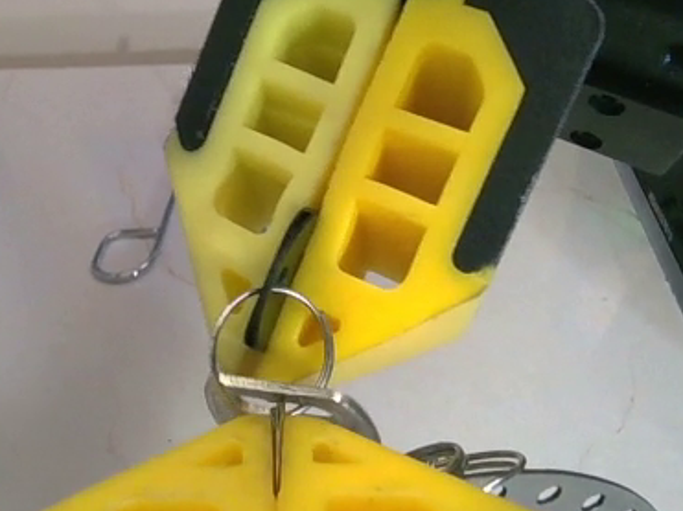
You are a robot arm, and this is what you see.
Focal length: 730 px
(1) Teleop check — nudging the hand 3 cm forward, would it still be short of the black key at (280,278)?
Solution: No.
